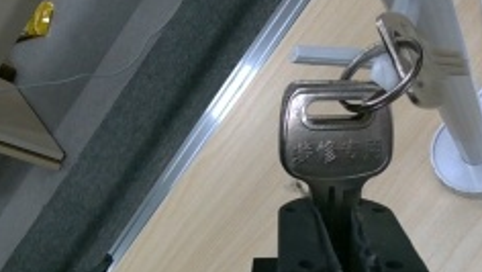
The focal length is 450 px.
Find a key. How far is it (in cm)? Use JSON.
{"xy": [335, 146], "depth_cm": 11.0}
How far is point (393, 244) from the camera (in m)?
0.090
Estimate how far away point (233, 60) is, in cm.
144.7
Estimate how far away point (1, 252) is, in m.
1.834
